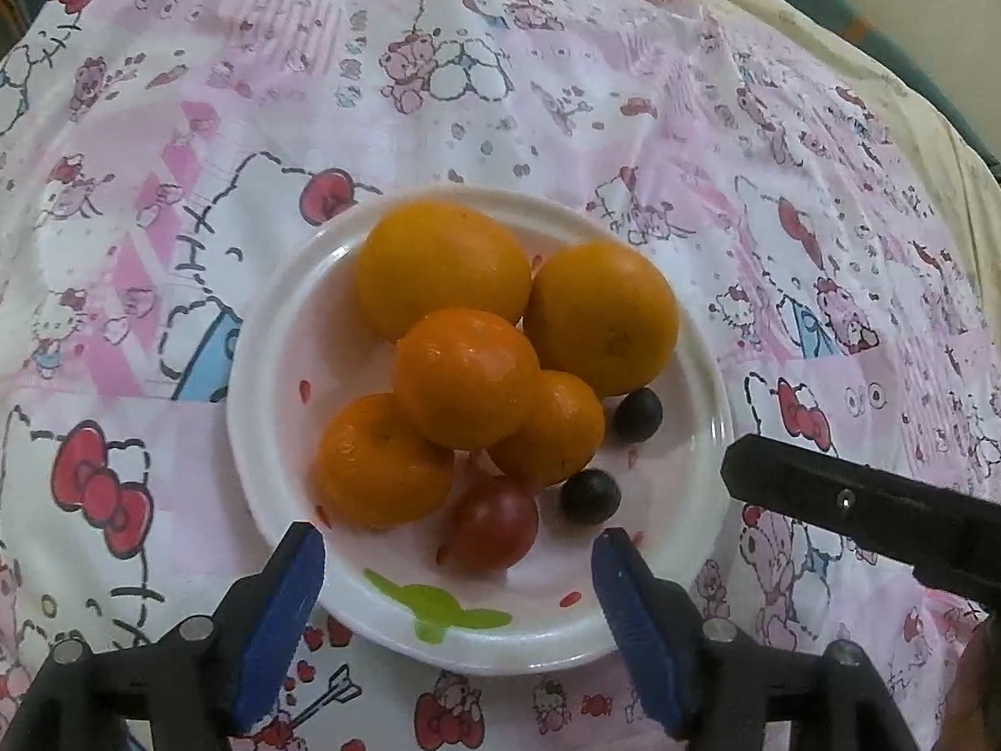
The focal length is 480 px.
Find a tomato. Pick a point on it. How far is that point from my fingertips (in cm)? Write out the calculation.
Where the fingertips would meet: at (455, 535), depth ≈ 13.1 cm
Tomato: at (493, 523), depth ≈ 15.4 cm
Ahead = object depth - fingertip depth = 15.4 - 13.1 = 2.3 cm
Right of the fingertips ≈ 1.2 cm
Down from the fingertips ≈ 0.2 cm
Total distance = √(ahead² + right² + down²) = √(2.3² + 1.2² + 0.2²) = 2.6 cm
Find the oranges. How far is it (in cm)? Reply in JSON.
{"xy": [466, 377], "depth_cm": 12.8}
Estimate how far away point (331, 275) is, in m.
0.18
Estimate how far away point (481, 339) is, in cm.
13.2
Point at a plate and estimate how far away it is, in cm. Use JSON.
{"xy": [273, 409], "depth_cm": 15.8}
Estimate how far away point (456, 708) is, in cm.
14.5
